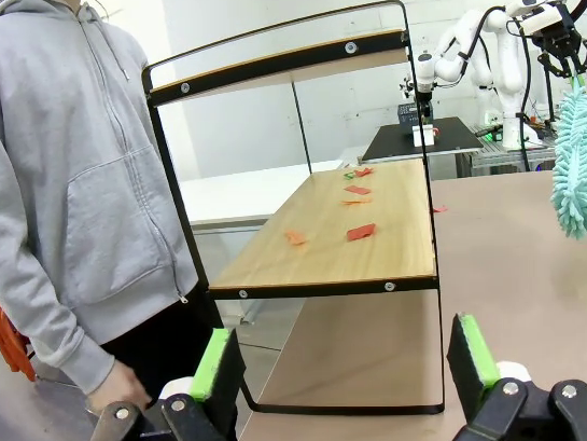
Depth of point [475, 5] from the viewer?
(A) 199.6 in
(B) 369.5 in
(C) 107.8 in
(C) 107.8 in
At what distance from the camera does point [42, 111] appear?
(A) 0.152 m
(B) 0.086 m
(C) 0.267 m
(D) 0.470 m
(D) 0.470 m
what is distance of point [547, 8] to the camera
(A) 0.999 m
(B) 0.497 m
(B) 0.497 m
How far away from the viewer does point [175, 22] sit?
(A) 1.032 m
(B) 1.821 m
(B) 1.821 m
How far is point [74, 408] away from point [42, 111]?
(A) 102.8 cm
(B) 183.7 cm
(B) 183.7 cm
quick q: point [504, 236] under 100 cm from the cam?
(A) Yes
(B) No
(A) Yes
